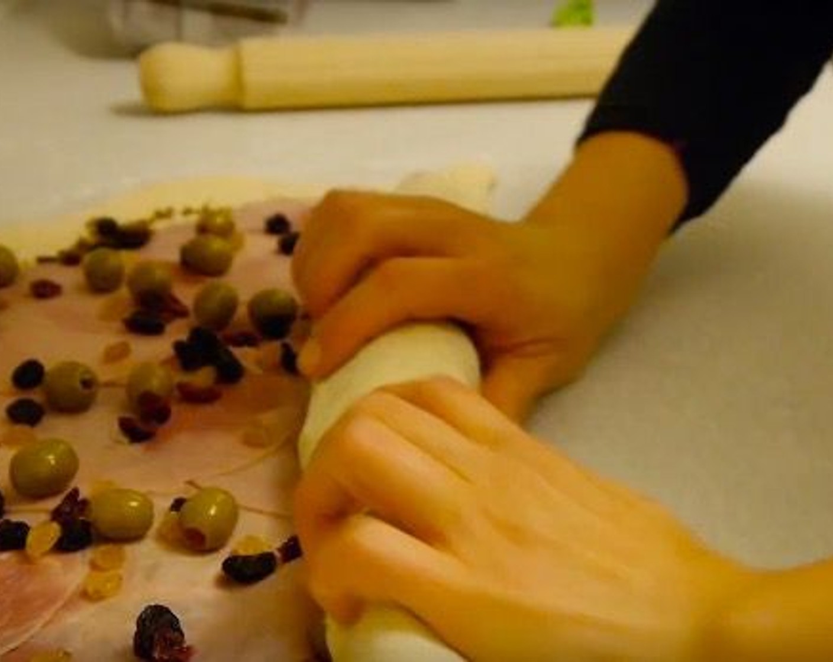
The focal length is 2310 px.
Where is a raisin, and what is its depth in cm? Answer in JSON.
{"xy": [250, 567], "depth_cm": 78.3}
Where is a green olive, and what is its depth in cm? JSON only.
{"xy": [43, 468], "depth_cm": 81.7}
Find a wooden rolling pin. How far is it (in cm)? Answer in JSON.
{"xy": [382, 67], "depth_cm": 117.3}
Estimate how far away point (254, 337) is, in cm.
92.6
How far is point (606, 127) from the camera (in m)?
0.956
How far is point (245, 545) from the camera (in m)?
0.799
